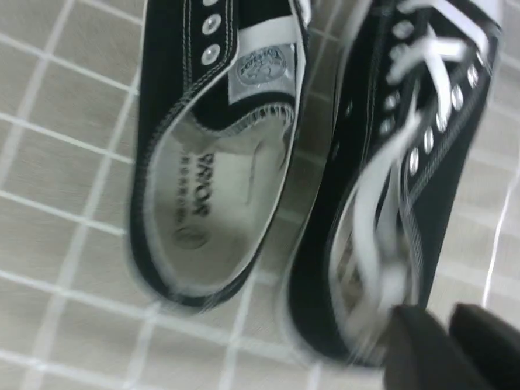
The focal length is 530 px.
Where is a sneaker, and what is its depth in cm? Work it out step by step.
Pixel: (420, 44)
Endpoints: (327, 159), (456, 190)
Size in pixels = √((456 - 327)² + (190 - 159)²) = 133 px
Actual size ≈ 6.6 cm
Distance = focal length × actual size / size in pixels = 530 × 6.6 / 133 = 26.3 cm
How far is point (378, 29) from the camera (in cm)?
27.1
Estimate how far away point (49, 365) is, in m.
0.273
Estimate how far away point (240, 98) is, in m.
0.234
